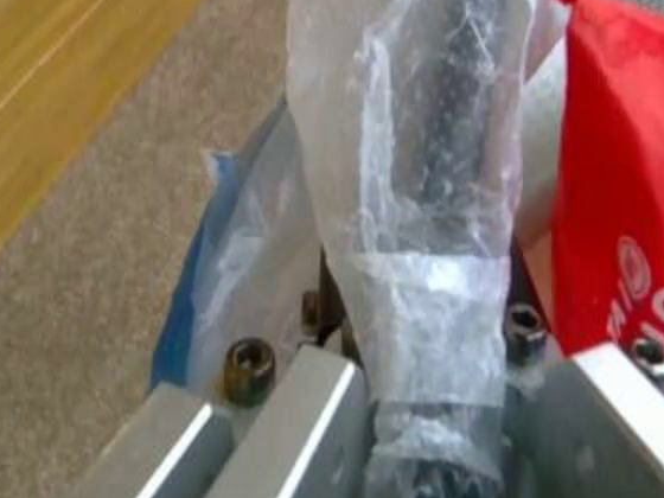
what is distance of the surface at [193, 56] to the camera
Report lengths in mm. 536mm.
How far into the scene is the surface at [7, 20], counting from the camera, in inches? 16.6in.
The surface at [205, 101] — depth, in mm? 519mm.
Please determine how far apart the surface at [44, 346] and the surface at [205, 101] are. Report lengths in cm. 20.6cm.
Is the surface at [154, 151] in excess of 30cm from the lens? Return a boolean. True
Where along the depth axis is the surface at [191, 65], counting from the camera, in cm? 53.2cm.
